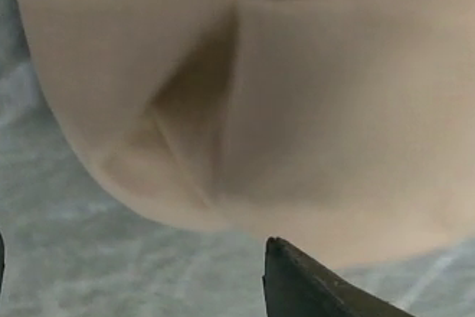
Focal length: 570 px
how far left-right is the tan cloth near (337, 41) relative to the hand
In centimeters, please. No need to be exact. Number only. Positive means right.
5
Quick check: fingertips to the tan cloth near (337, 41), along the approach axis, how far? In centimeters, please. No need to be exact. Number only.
3
